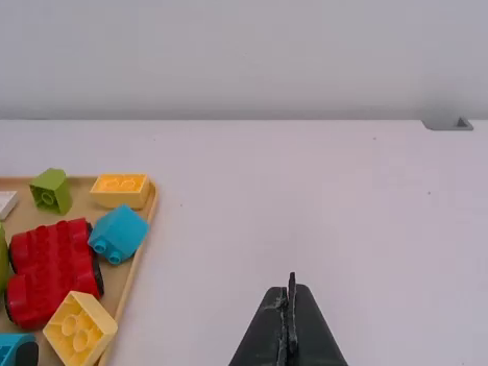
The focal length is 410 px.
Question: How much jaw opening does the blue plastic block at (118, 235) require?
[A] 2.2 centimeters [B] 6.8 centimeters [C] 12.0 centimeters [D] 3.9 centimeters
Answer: D

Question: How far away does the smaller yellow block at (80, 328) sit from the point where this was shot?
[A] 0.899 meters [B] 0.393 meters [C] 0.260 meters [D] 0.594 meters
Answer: C

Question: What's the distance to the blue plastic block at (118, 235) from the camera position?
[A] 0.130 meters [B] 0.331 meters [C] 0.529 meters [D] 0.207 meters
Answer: B

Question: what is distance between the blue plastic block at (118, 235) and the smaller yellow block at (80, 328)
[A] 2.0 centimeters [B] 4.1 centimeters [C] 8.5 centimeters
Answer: C

